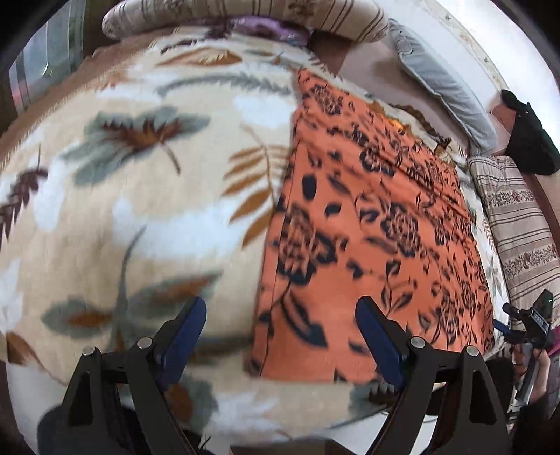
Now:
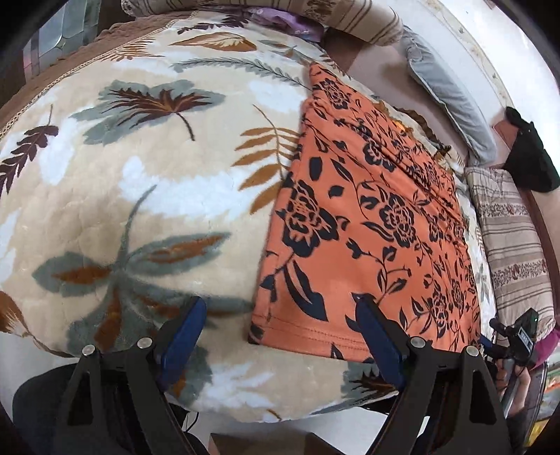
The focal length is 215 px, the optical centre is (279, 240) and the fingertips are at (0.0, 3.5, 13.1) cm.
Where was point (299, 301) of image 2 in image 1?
[298, 333]
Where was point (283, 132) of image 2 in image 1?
[273, 150]
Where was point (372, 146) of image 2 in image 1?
[369, 152]
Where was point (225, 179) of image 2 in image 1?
[214, 211]
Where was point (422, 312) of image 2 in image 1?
[430, 323]
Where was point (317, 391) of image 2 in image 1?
[324, 413]
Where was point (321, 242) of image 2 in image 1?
[318, 268]
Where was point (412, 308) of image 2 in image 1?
[419, 322]
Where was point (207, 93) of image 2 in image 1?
[192, 116]
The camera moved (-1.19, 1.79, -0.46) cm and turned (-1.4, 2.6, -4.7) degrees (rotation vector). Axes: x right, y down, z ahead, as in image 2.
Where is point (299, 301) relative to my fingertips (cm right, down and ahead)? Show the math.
Match in image 1: (298, 333)
Lens distortion: too large to triangulate
Estimated depth ≈ 14.1 cm
Right of the camera = (x - centre x) * depth / focal length = (299 - 279) * 14.1 / 215 = 1.3 cm
Down from the camera = (y - centre y) * depth / focal length = (301 - 240) * 14.1 / 215 = 4.0 cm
From the fingertips = (right, down, depth) - fingertips = (1.3, 4.0, 14.1) - (0.0, 3.5, 13.1) = (1.3, 0.5, 1.0) cm
Would closing now pinch that exact spot? maybe
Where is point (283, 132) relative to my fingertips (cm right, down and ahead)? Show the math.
Match in image 1: (273, 150)
Lens distortion: small
Without the rotation = (273, 150) rotated by (1.4, -2.6, 4.7) degrees = (271, 143)
Disparity in x = 271 - 283 = -12 px
Pixels from centre = 271 - 279 = -8 px
Depth = (focal length * move right - pixels from centre * move ahead) / disparity = (215 * (-1.19) - (-8) * (-0.46)) / (-12) = (-255.85 - 3.68) / (-12) = -259.53 / (-12) = 21.6 cm
Right of the camera ≈ 0.5 cm
Down from the camera ≈ -11.9 cm
From the fingertips = (right, down, depth) - fingertips = (0.5, -11.9, 21.6) - (0.0, 3.5, 13.1) = (0.5, -15.4, 8.5) cm
Would closing now pinch that exact spot? no
